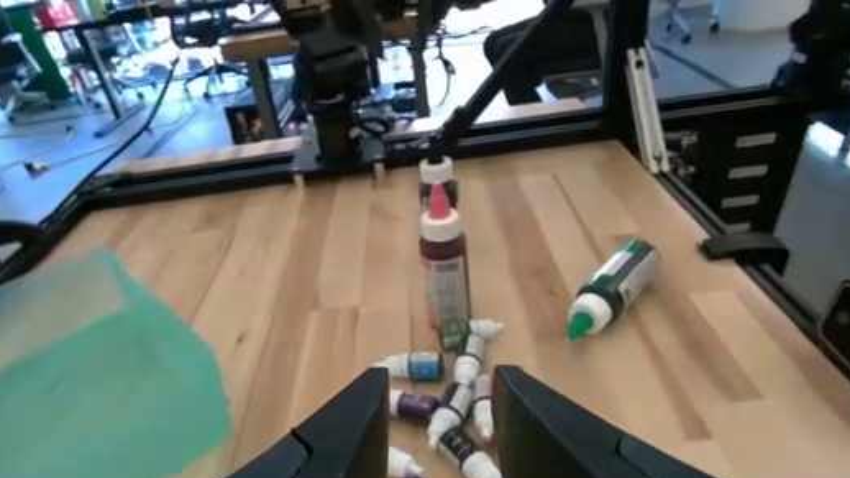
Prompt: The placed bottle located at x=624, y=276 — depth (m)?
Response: 0.394 m

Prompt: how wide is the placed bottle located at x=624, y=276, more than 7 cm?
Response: nope

